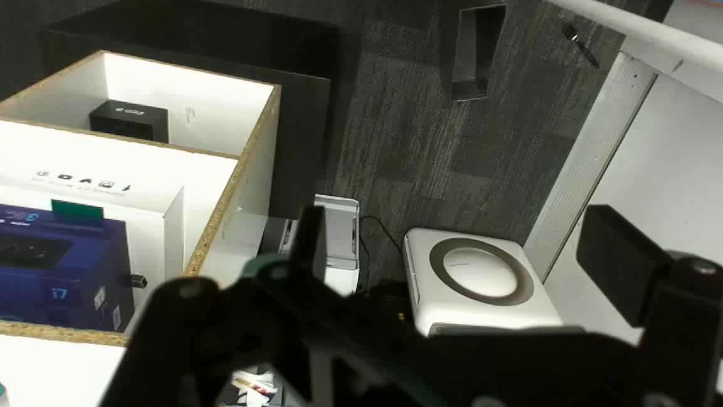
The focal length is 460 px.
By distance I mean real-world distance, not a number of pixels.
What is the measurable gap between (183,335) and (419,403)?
4.8cm

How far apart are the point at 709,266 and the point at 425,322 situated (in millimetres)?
1203

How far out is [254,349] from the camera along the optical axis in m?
0.11

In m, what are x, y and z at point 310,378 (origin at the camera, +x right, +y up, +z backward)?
(-0.011, -0.038, -0.101)

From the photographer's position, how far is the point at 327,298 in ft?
0.32

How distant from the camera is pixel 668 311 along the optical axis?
89mm

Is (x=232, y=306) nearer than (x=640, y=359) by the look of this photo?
No

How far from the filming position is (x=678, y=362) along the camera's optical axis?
0.07 metres

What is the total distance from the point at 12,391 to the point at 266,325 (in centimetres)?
37.3

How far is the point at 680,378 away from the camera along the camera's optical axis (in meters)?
0.07

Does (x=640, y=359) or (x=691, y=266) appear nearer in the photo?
(x=640, y=359)

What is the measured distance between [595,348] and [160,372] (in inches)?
3.17

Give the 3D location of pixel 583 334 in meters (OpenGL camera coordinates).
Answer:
(0.045, -0.026, -0.091)

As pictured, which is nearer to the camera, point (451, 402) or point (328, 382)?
point (451, 402)

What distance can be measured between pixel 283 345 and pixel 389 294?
1.64m

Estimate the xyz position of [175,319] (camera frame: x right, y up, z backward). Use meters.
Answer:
(-0.038, -0.024, -0.095)

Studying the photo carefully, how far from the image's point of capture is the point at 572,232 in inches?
62.13

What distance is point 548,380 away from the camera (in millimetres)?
80

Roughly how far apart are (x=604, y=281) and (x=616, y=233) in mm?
17

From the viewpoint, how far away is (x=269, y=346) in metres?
0.12

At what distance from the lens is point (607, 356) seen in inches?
3.33
